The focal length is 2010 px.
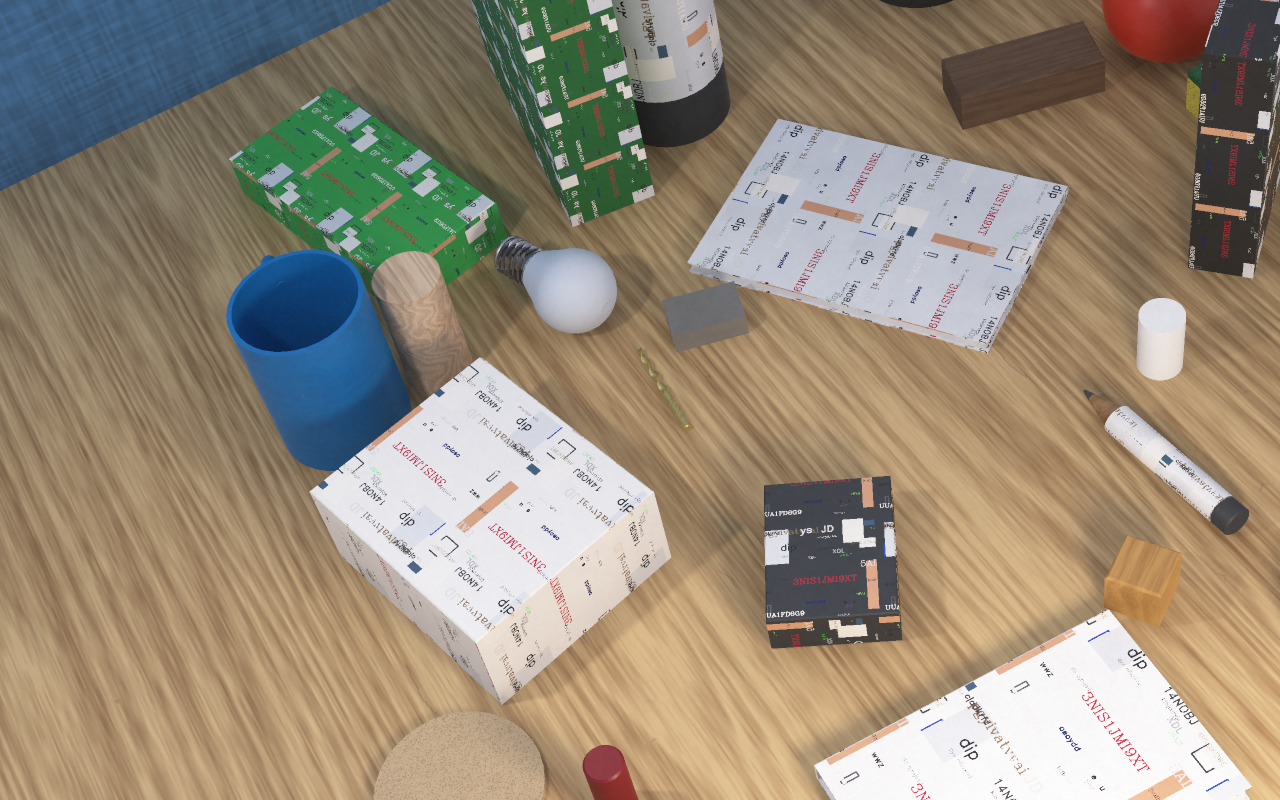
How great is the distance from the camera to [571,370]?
1.213 meters

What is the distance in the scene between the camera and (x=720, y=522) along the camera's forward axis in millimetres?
1124

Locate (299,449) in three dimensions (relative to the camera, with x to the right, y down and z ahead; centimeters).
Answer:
(-20.1, 2.9, 118.6)

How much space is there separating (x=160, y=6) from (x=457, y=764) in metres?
0.608

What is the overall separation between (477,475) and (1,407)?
365 millimetres

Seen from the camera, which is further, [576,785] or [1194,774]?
[576,785]

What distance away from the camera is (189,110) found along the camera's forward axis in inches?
56.08

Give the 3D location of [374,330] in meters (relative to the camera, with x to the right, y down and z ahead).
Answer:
(-0.152, -0.040, 1.149)

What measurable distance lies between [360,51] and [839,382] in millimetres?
475

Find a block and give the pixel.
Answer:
[1023, 75]

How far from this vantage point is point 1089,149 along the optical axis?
1.258 meters

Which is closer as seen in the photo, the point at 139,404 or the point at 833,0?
the point at 139,404

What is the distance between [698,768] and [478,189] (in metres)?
0.462

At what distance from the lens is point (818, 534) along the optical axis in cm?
107.4

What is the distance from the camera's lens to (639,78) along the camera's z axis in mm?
1277

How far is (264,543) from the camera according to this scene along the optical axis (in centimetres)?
116.8

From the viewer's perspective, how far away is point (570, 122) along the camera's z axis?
1.225 meters

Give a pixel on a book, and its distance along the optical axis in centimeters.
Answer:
(1046, 734), 99.4 centimeters

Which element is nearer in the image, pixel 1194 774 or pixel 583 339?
pixel 1194 774
